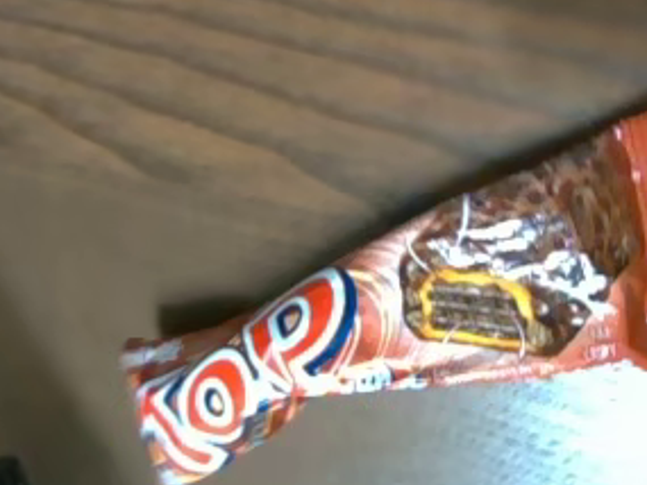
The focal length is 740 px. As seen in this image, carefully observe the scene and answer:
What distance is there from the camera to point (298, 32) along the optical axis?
0.188 metres

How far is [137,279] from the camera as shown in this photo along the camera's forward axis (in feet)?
0.818

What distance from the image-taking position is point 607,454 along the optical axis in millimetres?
169

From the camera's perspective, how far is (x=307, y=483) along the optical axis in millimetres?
228

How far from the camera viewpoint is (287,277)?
8.34 inches

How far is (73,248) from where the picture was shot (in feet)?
0.866

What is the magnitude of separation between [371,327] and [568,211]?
2.02 inches

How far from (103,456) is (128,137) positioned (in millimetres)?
127

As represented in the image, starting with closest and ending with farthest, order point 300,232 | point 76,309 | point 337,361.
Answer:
point 337,361
point 300,232
point 76,309

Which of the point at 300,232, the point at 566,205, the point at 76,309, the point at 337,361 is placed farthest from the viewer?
the point at 76,309

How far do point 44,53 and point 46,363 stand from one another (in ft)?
0.387

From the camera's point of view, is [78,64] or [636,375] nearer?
[636,375]

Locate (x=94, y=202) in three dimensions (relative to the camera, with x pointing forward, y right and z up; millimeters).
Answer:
(251, -75, 13)

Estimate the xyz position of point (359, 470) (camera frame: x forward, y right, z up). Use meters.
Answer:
(0.215, 0.011, -0.066)

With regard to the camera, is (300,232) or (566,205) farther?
(300,232)

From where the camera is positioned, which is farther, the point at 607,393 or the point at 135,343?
the point at 135,343

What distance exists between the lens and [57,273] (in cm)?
27.2

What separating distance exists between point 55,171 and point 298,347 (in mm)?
129

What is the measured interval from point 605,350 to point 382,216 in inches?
2.60

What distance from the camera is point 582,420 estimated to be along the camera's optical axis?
0.559 ft

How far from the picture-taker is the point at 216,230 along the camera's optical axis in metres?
0.222

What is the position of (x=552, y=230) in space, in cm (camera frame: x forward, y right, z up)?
(14.8, 4.7, 0.3)

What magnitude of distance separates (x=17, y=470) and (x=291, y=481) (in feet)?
0.478
